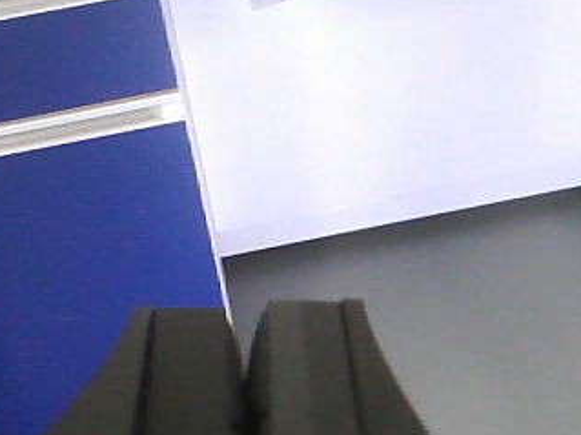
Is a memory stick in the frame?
no
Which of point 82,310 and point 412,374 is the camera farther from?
Point 412,374 is further.
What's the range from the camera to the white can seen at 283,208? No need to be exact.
I can't spot any white can.
